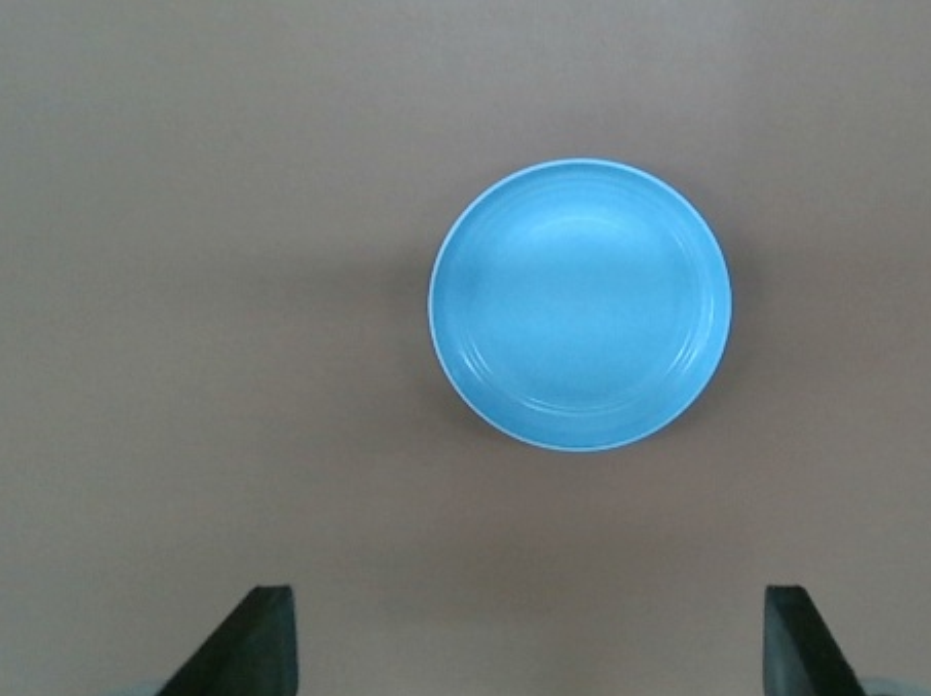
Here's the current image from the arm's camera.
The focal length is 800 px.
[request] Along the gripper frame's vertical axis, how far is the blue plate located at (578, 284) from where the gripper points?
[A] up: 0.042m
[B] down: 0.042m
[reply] A
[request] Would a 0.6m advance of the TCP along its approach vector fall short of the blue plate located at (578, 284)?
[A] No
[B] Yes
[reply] A
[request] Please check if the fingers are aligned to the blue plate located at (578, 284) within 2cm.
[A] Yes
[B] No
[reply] B
